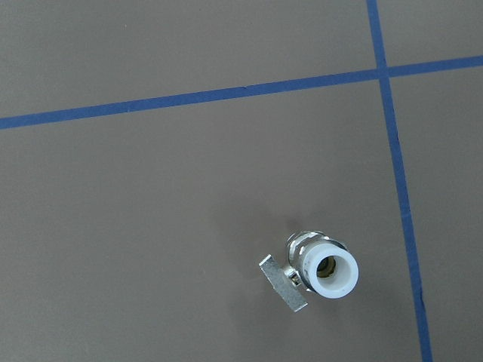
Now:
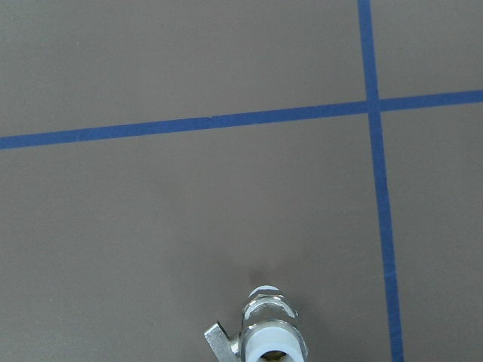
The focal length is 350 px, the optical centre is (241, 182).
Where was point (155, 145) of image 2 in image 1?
[198, 113]
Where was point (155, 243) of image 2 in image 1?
[202, 199]
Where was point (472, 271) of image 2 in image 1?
[473, 210]
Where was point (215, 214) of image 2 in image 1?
[253, 171]
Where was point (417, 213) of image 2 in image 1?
[425, 162]
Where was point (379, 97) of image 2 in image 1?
[388, 65]
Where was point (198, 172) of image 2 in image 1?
[237, 134]
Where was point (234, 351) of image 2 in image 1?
[287, 274]
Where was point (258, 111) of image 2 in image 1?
[286, 80]
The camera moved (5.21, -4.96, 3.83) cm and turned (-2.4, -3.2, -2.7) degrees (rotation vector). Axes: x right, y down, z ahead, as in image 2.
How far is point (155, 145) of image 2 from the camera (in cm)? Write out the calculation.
In image 1: (198, 113)
Lens distortion: small
Without the rotation = (198, 113) rotated by (2.4, 3.2, 2.7) degrees = (221, 97)
Parallax in x = 221 − 155 = 66 px
Pixels from centre = 221 − 241 = -20 px
Depth = (focal length × move right − pixels from centre × move ahead) ÷ parallax = (350 × 5.21 − (-20) × 3.83) ÷ 66 = (1823.5 − (-76.6)) ÷ 66 = 1900.1 ÷ 66 = 28.8 cm
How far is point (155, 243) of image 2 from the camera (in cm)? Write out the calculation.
In image 1: (202, 199)
Lens distortion: small
Without the rotation = (202, 199) rotated by (2.4, 3.2, 2.7) degrees = (221, 183)
Parallax in x = 221 − 155 = 66 px
Pixels from centre = 221 − 241 = -20 px
Depth = (focal length × move right − pixels from centre × move ahead) ÷ parallax = (350 × 5.21 − (-20) × 3.83) ÷ 66 = (1823.5 − (-76.6)) ÷ 66 = 1900.1 ÷ 66 = 28.8 cm
